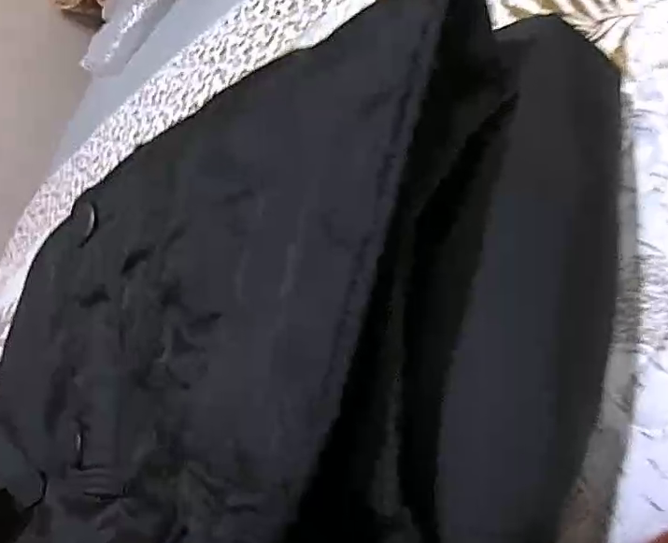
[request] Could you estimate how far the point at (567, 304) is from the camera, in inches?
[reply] 4.1
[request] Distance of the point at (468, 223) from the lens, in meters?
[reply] 0.117
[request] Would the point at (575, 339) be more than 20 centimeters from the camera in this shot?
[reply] Nope
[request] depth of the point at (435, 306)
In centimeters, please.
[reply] 11.3
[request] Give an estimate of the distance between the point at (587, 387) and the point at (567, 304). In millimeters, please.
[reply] 16
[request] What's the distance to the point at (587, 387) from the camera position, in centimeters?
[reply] 10.0
